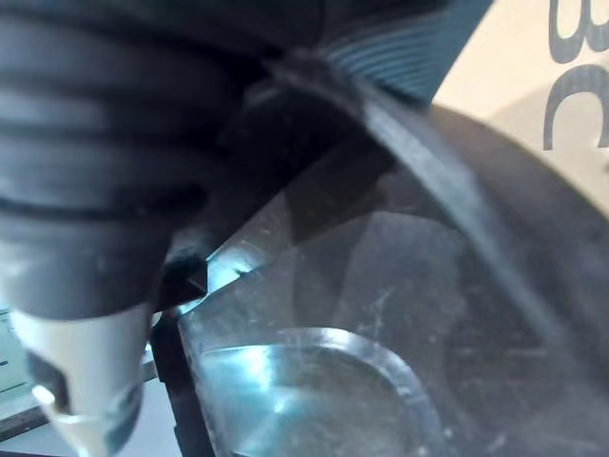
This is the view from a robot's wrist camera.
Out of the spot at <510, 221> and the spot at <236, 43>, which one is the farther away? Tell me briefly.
I'd go with the spot at <510, 221>.
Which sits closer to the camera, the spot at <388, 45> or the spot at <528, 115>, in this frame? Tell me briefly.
It looks like the spot at <388, 45> is nearer.
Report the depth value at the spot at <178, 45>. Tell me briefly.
It's 4.5 cm away.
